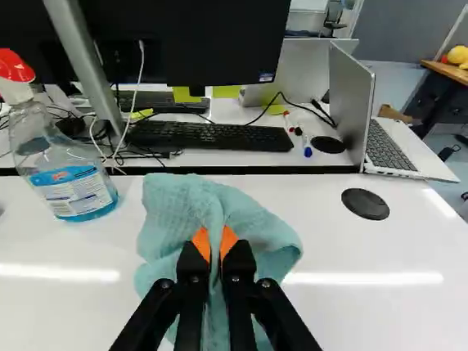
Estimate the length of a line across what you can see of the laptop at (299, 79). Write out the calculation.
True size ≈ 21.6 cm
Edges: (297, 38), (301, 102)
Size in pixels = √((301 − 297)² + (102 − 38)²) = 64 px
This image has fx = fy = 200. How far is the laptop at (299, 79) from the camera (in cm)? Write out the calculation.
Depth = focal length × true size / size in pixels = 200 × 21.6 / 64 = 67.5 cm
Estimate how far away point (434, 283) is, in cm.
28.9
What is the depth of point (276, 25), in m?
0.396
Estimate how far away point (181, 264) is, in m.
0.128
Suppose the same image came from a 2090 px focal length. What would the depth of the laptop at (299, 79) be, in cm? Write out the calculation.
Depth = focal length × true size / size in pixels = 2090 × 21.6 / 64 = 705.4 cm
